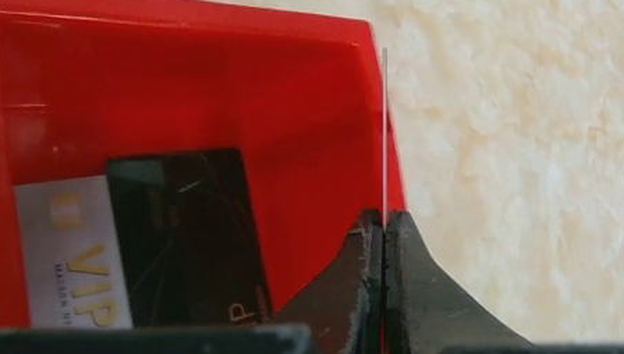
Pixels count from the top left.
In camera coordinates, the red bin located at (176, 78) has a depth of 20.4 centimetres.
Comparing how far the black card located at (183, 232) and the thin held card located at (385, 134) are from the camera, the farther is the black card.
